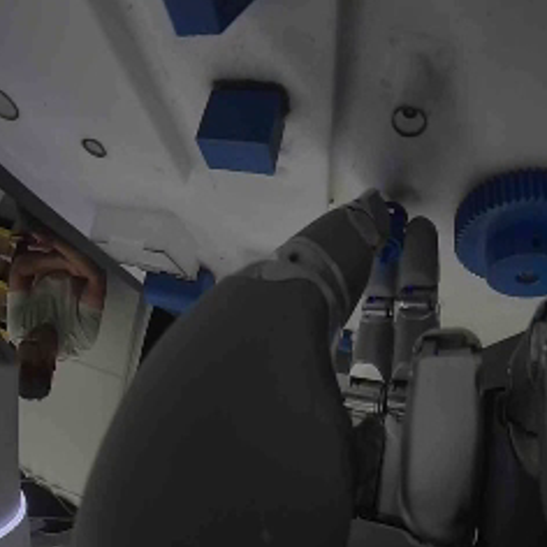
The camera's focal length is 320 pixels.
**Question:** How far is the point at (x=413, y=144) located from the point at (x=244, y=225) (inches)? Round it.
**Answer:** 4 inches.

**Question:** what is distance between the point at (x=330, y=117) and the point at (x=545, y=225)
(Unit: inches) Round it.
**Answer:** 3 inches.

**Question:** Judging from the image, how far is the point at (x=135, y=163) from the point at (x=446, y=77) (inches)? Round it.
**Answer:** 5 inches.

**Question:** Which of the point at (x=135, y=163) and the point at (x=545, y=225) is the camera farther from?
**Answer:** The point at (x=135, y=163).

**Question:** Could you check which is nearer to the camera, the point at (x=244, y=225) or the point at (x=330, y=117)?
**Answer:** The point at (x=330, y=117).

**Question:** Is the point at (x=188, y=47) nearer to the point the photo was taken from than the point at (x=413, y=144)?
**Answer:** Yes.

**Question:** Depth of the point at (x=446, y=77) from the viewer (inches)? Round it.
**Answer:** 3 inches.

